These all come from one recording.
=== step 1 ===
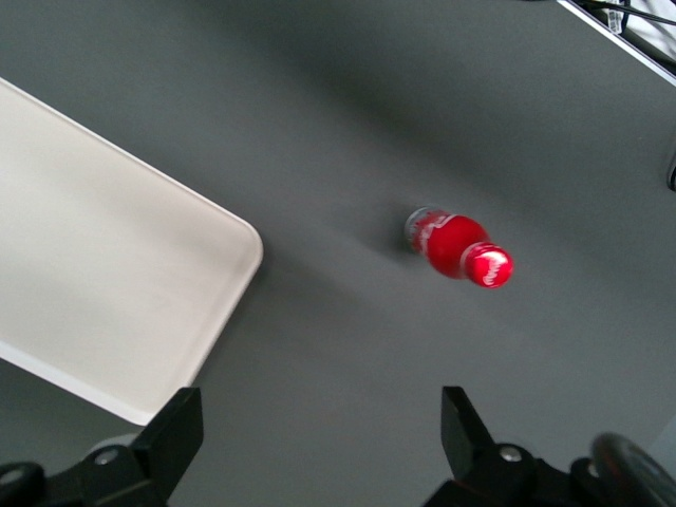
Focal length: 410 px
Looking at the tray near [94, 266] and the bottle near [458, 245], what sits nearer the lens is the bottle.
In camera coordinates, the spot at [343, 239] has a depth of forty-two centimetres.
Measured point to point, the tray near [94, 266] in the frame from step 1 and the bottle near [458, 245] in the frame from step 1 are thirty-six centimetres apart.
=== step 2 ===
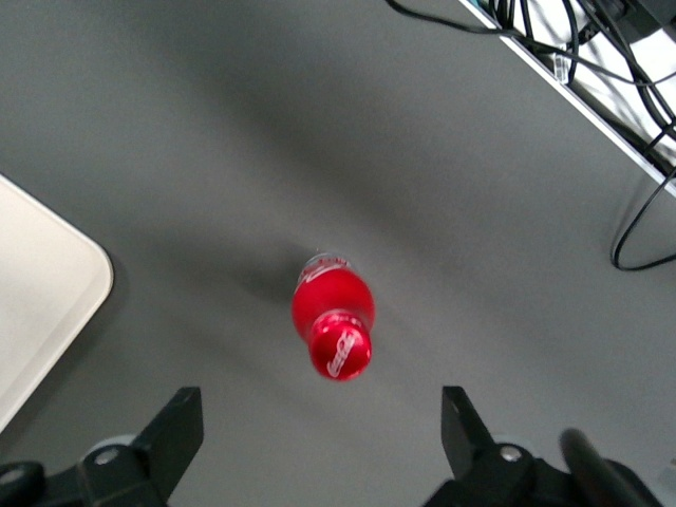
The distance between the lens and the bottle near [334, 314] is eighteen centimetres.
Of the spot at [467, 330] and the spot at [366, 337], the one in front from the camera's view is the spot at [366, 337].
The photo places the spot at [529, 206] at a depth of thirty-six centimetres.
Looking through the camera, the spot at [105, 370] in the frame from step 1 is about forty-three centimetres away.
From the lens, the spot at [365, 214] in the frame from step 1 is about forty-two centimetres away.
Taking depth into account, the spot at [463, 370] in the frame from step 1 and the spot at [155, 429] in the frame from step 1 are forty centimetres apart.
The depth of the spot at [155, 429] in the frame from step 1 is eleven centimetres.
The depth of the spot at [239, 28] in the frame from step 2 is thirty-three centimetres.
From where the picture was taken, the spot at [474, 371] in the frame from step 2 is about thirty-six centimetres away.
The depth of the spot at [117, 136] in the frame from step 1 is forty centimetres.
